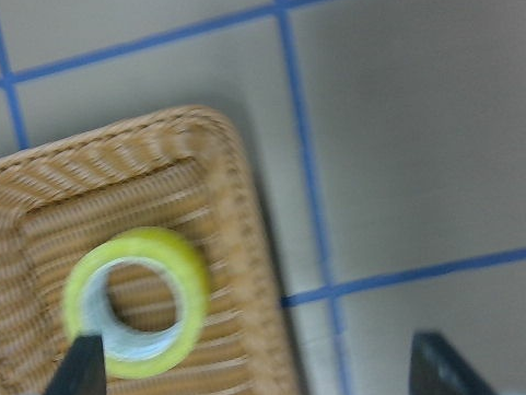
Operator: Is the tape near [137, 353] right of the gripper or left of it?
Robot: To reach the tape near [137, 353], the hand has to go left.
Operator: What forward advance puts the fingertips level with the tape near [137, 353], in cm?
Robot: Counting only the direction the gripper points, the tape near [137, 353] is ahead of the jaw tips by 22.5 centimeters.
